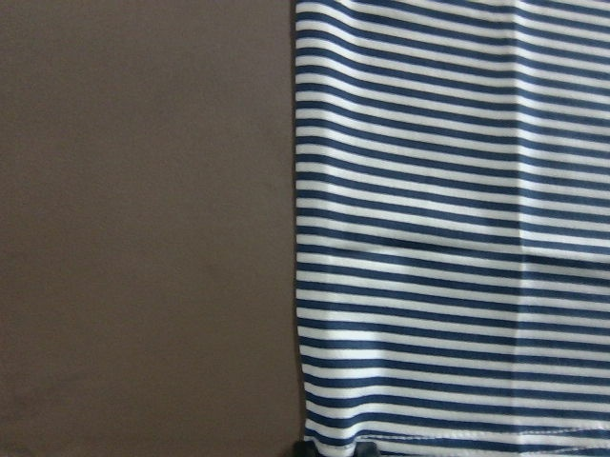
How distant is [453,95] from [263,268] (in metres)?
0.096

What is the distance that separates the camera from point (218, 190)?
157mm

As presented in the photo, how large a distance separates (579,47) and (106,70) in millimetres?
179

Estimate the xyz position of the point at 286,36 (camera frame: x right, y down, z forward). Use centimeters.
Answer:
(-0.7, -7.1, 16.2)

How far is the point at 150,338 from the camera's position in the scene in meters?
0.152

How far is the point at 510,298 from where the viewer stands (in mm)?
165

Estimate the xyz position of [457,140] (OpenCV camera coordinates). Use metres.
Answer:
(0.057, -0.034, 0.166)

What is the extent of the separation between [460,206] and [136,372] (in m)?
0.130

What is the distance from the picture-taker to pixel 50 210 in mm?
150

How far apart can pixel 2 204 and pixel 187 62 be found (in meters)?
0.079

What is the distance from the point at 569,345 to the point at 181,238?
0.488 feet

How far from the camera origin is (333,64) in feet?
0.528

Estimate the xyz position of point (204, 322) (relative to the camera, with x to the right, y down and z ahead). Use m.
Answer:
(-0.035, 0.032, 0.154)

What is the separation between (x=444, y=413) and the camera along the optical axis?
0.526 feet

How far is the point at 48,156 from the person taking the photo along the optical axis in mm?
151

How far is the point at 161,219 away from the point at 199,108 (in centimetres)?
4.2

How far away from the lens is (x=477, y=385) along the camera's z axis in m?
0.162

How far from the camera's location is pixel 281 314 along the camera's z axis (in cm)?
15.7
